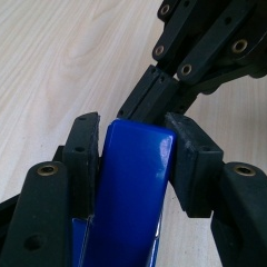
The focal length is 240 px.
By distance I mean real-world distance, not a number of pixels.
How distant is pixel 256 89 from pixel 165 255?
17.4 cm

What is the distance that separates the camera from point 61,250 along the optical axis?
0.046 metres

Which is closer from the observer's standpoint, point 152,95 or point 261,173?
point 261,173

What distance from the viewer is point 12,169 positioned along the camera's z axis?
0.177 m

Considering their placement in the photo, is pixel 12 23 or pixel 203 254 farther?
pixel 12 23

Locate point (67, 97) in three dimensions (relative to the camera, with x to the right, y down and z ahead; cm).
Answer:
(-6.1, -3.3, 21.8)

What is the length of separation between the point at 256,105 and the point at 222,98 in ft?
0.098

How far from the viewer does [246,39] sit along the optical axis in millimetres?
91

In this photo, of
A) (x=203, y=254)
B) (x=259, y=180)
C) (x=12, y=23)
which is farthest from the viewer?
(x=12, y=23)

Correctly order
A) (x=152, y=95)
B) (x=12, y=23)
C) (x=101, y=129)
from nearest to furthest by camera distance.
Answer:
(x=152, y=95)
(x=101, y=129)
(x=12, y=23)

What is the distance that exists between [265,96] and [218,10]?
145mm

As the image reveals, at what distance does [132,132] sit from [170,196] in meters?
0.106

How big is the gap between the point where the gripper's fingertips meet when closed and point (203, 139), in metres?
0.037

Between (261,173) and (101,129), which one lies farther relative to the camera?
(101,129)

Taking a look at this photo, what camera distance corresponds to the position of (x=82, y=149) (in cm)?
7.6

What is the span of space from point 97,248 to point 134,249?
0.042 ft

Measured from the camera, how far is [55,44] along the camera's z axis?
257mm

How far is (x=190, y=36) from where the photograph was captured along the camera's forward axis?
0.120 metres

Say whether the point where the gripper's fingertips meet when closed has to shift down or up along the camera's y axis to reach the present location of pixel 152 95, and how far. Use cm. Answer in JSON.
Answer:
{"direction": "up", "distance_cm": 2.0}

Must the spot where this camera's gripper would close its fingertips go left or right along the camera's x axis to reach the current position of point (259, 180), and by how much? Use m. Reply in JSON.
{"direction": "right", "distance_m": 0.033}

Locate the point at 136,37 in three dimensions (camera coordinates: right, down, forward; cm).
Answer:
(0.3, -10.8, 27.2)

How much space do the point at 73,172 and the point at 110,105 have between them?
148 mm

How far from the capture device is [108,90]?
0.740 feet

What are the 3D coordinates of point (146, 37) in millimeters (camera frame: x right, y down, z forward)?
(14, -108, 273)

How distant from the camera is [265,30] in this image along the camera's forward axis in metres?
0.086

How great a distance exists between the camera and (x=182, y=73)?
0.109 metres

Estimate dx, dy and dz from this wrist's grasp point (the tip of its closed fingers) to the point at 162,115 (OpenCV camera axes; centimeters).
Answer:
(1.3, -1.1, 1.0)
